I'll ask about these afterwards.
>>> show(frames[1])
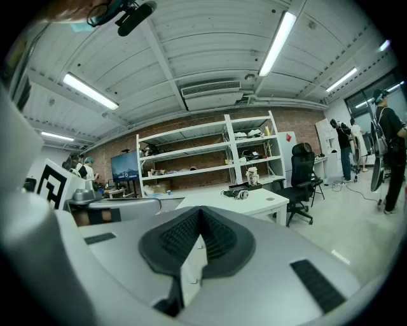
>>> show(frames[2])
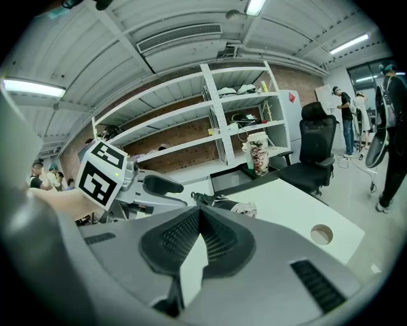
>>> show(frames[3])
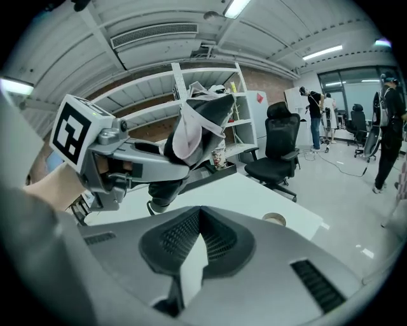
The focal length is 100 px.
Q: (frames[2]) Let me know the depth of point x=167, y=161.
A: 1.8 metres
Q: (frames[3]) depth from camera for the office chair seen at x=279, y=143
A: 1.0 metres
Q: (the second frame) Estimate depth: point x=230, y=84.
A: 1.4 metres
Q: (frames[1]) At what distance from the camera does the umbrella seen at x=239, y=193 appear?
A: 0.7 metres
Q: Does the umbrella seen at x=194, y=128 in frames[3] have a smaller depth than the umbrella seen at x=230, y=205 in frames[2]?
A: yes
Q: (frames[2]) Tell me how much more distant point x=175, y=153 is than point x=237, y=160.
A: 0.5 metres
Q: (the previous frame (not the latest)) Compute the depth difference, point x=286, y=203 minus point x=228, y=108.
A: -1.2 metres
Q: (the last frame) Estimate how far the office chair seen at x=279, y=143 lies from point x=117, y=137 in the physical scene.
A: 1.4 metres
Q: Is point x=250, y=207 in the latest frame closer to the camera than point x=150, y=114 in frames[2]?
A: yes
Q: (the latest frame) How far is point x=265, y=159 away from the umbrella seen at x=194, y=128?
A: 1.4 metres
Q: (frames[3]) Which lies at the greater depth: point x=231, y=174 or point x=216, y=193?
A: point x=231, y=174
